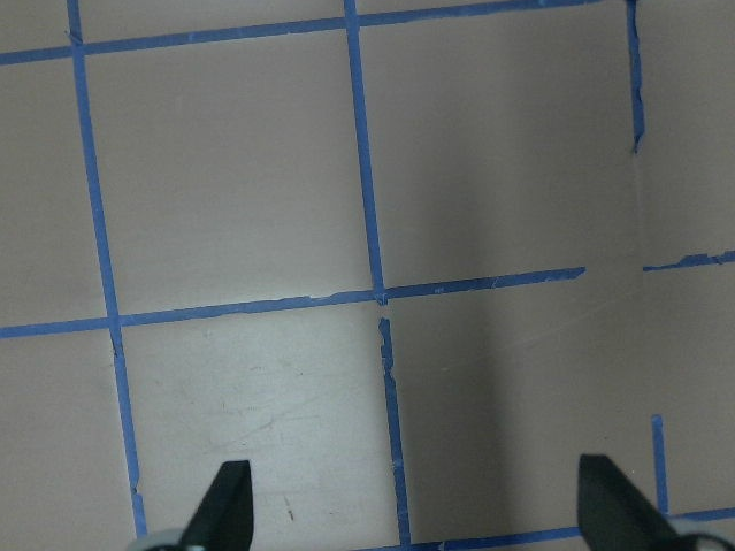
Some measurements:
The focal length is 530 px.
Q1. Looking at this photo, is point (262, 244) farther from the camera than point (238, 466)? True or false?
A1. true

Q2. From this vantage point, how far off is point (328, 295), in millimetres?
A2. 481 mm

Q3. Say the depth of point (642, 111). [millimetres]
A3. 472 mm

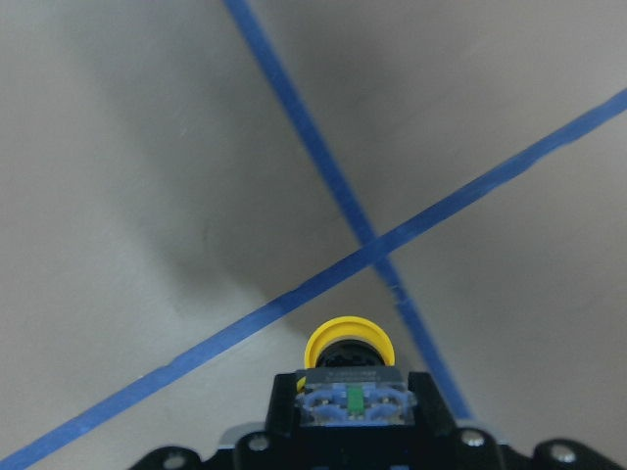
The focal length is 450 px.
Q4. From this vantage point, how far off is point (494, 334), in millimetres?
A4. 277 mm

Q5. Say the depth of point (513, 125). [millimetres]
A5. 271 mm

